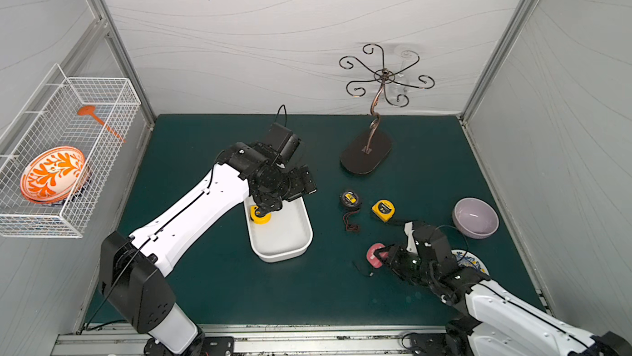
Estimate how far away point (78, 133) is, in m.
0.756
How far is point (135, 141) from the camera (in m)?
1.184
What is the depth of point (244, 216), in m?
0.901
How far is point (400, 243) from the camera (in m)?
0.782
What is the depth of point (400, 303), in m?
0.824
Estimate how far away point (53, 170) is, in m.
0.650
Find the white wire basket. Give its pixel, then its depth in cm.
(43, 175), 63.9 cm
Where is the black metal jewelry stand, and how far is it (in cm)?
(366, 154), 111.0 cm
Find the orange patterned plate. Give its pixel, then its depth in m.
(54, 172), 0.650 m
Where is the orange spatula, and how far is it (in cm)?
(85, 109), 79.2 cm
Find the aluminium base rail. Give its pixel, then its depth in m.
(77, 353), 0.761 m
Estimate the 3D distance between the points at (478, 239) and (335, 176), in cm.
44.2
